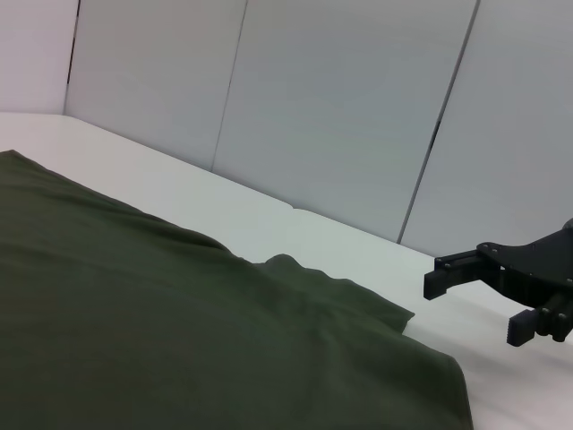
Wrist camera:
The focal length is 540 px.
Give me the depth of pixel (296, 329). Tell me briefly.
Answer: Approximately 50.4 cm.
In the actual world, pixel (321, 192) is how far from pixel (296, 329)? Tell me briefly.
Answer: Roughly 46.1 cm.
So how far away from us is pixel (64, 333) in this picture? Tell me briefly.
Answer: About 40.9 cm from the camera.
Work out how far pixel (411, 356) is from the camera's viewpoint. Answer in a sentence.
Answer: It's 51.1 cm away.
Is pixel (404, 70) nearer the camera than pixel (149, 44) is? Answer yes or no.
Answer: yes
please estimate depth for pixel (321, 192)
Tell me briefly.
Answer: Depth: 93.8 cm.
